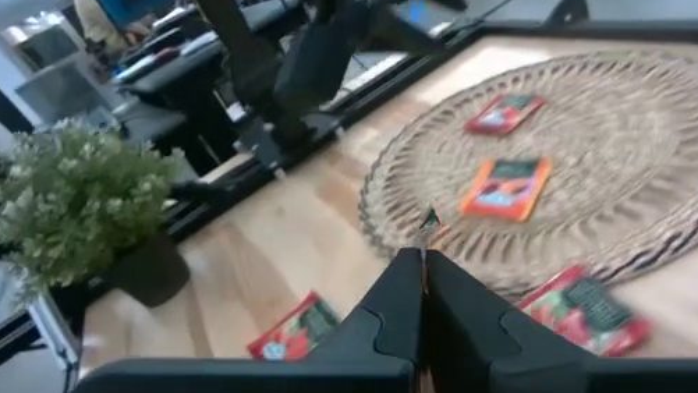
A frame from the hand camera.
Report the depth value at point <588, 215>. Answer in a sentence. The distance from the camera to point <588, 215> is 13.5 inches.
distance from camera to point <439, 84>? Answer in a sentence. Point <439, 84> is at a depth of 25.9 inches.
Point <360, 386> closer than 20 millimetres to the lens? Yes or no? No.
